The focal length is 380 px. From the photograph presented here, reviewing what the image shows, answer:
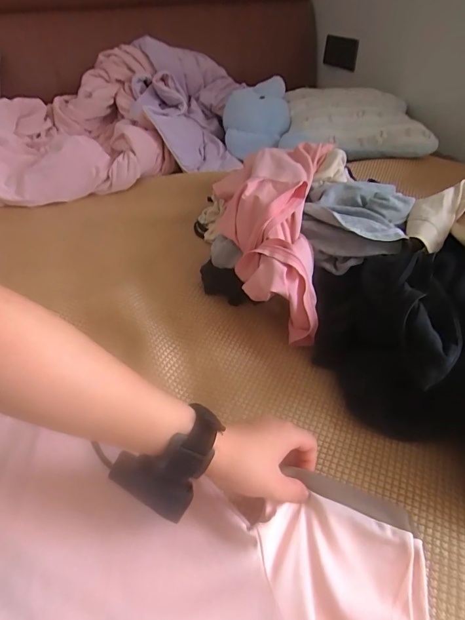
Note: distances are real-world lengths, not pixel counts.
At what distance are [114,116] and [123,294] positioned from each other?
2.384ft

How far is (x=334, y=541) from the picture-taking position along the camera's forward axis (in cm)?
31.9

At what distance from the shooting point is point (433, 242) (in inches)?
18.54

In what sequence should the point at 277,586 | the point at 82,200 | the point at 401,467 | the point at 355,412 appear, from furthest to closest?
the point at 82,200 > the point at 355,412 > the point at 401,467 > the point at 277,586

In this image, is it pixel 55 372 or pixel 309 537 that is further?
pixel 309 537

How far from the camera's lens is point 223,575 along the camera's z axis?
30.2cm

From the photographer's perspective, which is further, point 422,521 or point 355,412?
point 355,412

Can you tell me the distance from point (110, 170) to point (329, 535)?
2.606 feet

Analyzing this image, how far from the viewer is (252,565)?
305 millimetres

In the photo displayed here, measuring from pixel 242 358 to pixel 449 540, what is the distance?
273mm

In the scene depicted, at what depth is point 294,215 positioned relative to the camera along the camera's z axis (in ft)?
1.61

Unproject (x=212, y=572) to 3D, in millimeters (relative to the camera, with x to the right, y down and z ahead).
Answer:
(-16, 211, 303)

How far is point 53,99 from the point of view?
1.06m

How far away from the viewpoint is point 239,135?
3.164 feet

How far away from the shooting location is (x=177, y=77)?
1041 mm

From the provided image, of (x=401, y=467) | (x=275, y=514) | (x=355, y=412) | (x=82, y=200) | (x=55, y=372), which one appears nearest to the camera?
(x=55, y=372)

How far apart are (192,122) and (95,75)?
1.021 ft

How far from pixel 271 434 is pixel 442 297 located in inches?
8.37

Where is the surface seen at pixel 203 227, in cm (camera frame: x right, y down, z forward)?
(-5.4, -15.3, 70.1)

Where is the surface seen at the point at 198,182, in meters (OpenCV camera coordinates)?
(-0.072, -0.273, 0.809)

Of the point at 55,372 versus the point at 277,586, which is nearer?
the point at 55,372

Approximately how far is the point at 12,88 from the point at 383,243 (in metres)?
1.29

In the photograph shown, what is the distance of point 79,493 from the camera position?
35.9 centimetres
